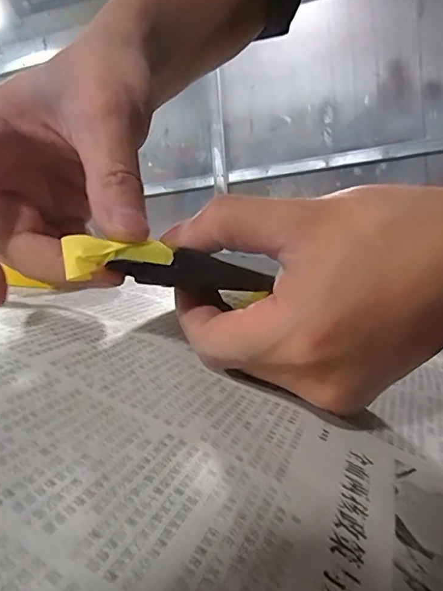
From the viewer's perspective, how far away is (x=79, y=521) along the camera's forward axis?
9.8 cm

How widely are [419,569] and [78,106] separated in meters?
0.19

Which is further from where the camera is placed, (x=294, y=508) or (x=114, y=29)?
(x=114, y=29)

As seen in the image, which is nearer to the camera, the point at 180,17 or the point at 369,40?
the point at 180,17

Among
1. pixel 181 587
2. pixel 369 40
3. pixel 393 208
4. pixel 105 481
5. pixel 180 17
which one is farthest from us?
pixel 369 40

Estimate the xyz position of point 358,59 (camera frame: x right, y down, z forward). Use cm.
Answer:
(64.7, -111.0, 228.4)

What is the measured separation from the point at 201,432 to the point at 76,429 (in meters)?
0.04

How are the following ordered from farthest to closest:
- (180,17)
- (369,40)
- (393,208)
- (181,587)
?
(369,40), (180,17), (393,208), (181,587)

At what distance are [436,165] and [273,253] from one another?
2.31 metres

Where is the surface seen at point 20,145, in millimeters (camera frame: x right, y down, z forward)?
(-83, -62, 201)

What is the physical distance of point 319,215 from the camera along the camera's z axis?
175 millimetres

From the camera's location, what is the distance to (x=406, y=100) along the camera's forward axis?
7.312ft

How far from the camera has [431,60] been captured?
2.18m

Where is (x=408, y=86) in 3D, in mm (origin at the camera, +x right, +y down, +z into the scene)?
(855, -957, 2220)

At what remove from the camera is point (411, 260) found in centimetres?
16.1

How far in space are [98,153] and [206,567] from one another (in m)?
0.15

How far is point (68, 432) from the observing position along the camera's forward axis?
0.12m

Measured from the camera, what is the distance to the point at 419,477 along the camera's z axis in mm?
162

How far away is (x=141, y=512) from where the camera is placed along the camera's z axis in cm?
10.5

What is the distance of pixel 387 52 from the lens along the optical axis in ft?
7.33

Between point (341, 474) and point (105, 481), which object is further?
point (341, 474)

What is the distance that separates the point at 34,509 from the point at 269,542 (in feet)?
0.17

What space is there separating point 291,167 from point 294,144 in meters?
0.12
